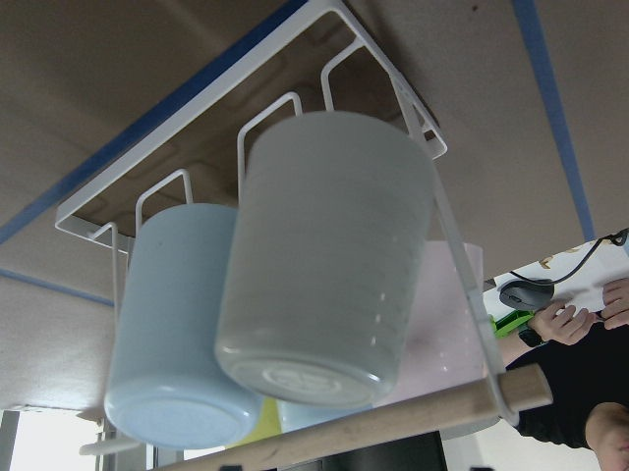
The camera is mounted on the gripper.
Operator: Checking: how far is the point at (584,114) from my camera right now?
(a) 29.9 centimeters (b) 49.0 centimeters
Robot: a
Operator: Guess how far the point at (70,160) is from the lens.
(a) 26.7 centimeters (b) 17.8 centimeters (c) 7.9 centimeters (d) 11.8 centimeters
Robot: a
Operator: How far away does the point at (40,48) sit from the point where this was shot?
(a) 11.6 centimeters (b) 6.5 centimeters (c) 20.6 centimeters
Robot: c
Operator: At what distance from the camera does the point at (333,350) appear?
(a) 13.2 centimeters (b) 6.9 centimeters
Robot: a
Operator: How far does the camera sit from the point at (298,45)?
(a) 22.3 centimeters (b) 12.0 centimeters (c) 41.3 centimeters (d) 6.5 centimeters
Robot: a
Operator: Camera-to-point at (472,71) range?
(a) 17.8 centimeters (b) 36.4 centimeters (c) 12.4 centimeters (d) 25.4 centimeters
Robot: d
